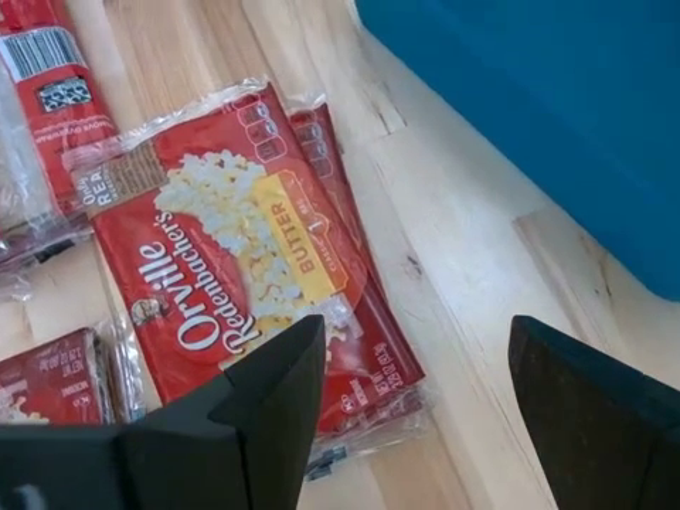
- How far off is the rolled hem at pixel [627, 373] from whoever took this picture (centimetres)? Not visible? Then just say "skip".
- skip
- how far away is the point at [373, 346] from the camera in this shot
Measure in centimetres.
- approximately 19.4 cm
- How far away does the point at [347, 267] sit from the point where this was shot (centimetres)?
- approximately 20.0 cm
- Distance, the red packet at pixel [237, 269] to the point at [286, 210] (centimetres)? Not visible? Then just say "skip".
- approximately 3.4 cm
